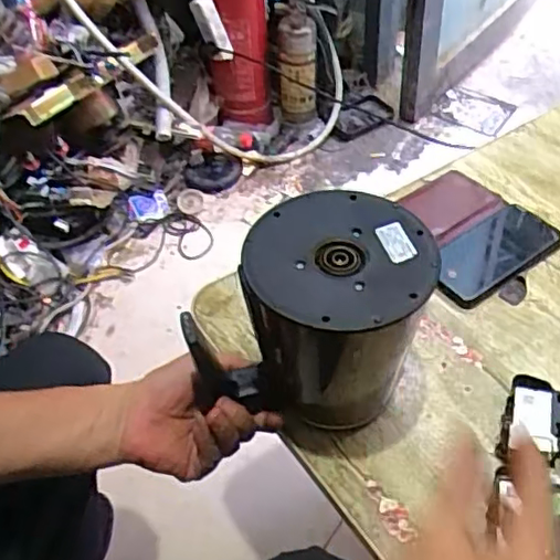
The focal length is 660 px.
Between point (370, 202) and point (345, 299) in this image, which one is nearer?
point (345, 299)

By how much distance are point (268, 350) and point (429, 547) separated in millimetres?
239

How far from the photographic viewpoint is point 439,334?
0.65 meters

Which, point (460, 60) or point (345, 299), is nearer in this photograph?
point (345, 299)

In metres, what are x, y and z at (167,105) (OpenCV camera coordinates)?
(-0.248, -0.386, 1.458)

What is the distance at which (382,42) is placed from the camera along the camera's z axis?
1.89m

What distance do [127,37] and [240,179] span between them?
0.41 metres

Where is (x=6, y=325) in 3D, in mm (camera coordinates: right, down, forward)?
(-519, 84, 1300)

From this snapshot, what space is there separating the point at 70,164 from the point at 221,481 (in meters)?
0.76

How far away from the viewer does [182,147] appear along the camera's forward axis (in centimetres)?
155.9

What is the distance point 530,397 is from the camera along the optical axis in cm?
56.8

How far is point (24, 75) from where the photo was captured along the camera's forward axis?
4.376 ft

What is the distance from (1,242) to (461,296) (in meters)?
1.02

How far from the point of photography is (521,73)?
1887 mm

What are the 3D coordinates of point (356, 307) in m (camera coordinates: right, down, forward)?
(0.053, 0.019, 0.459)

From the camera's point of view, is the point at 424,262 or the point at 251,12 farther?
the point at 251,12

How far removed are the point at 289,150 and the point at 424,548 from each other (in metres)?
1.35

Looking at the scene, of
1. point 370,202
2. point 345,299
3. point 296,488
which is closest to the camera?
point 345,299

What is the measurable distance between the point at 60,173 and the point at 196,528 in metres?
0.79

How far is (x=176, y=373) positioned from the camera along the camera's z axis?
0.57 metres

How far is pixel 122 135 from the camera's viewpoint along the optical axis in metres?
1.49

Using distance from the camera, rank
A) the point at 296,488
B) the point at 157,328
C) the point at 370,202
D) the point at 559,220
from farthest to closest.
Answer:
the point at 157,328 → the point at 296,488 → the point at 559,220 → the point at 370,202

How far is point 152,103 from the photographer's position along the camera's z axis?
1.52 m
